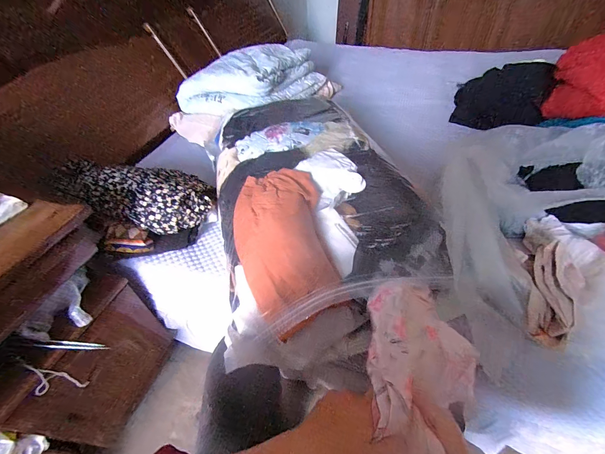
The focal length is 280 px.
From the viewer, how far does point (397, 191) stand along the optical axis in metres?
0.539

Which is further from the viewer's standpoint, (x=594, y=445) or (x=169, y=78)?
(x=169, y=78)

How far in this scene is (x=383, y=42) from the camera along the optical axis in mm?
2080

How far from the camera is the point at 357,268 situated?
0.483m

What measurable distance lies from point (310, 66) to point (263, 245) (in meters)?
0.999

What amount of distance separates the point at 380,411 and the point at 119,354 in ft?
2.177

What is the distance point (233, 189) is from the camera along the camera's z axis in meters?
0.608

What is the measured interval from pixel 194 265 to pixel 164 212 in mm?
139

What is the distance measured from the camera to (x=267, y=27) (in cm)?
174.9

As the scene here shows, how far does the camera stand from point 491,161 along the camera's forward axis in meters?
0.545

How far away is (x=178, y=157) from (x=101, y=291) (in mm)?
587

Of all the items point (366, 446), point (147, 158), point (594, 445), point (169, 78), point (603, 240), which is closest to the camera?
point (366, 446)

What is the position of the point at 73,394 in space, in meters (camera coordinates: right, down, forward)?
(-0.483, 0.354, 0.585)

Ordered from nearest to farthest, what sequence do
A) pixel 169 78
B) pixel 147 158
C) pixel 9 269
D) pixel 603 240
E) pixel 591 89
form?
pixel 9 269
pixel 603 240
pixel 591 89
pixel 147 158
pixel 169 78

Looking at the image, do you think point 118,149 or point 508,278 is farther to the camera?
point 118,149

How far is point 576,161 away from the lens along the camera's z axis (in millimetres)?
556

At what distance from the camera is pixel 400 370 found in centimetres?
32.2

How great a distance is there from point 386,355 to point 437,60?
5.477ft

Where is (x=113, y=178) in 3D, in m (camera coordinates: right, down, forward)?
(-0.446, -0.114, 0.655)

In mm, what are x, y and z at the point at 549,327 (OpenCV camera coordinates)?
(391, 160, 439)

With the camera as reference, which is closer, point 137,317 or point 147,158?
point 137,317

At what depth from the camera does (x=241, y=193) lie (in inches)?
22.41

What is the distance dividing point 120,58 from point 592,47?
4.491ft
